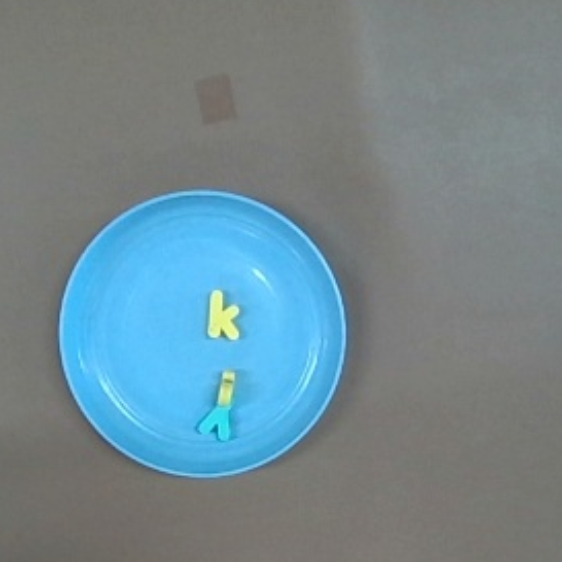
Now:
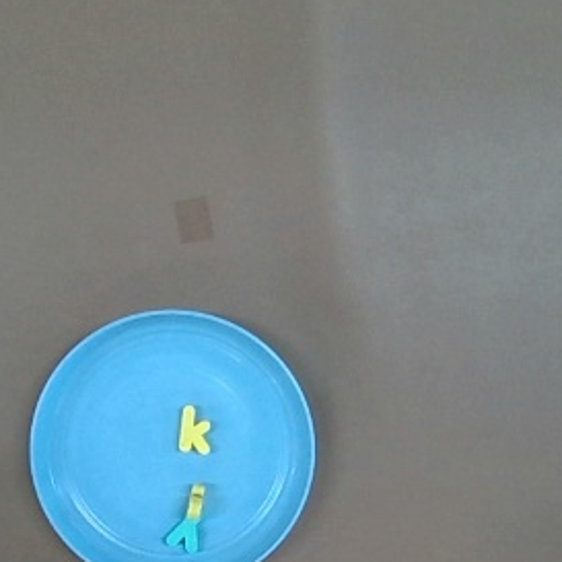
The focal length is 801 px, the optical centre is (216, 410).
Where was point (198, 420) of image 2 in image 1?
[226, 306]
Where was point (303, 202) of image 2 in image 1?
[329, 75]
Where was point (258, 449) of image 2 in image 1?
[288, 334]
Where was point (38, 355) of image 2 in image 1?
[64, 245]
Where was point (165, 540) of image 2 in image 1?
[197, 428]
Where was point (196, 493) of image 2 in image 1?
[226, 379]
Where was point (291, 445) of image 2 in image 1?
[321, 328]
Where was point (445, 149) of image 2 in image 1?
[478, 9]
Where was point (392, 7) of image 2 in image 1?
out of view
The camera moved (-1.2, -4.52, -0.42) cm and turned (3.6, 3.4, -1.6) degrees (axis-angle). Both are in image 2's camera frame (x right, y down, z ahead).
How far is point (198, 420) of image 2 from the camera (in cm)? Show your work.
Same point in image 1: (226, 306)
Lens distortion: small
Without the rotation = (226, 306) rotated by (-3.6, -3.4, 1.6) degrees = (181, 356)
Parallax in y = 356 - 420 = -64 px
Pixels from centre = 356 - 410 = -54 px
Depth = (focal length * move down - pixels from centre * move ahead) / parallax = (801 * (-4.52) - (-54) * (-0.42)) / (-64) = (-3620.52 - 22.68) / (-64) = -3643.2 / (-64) = 56.9 cm
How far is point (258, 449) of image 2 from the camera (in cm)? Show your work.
Same point in image 1: (288, 334)
Lens distortion: small
Without the rotation = (288, 334) rotated by (-3.6, -3.4, 1.6) degrees = (241, 386)
Parallax in y = 386 - 449 = -63 px
Pixels from centre = 386 - 410 = -24 px
Depth = (focal length * move down - pixels from centre * move ahead) / parallax = (801 * (-4.52) - (-24) * (-0.42)) / (-63) = (-3620.52 - 10.08) / (-63) = -3630.6 / (-63) = 57.6 cm
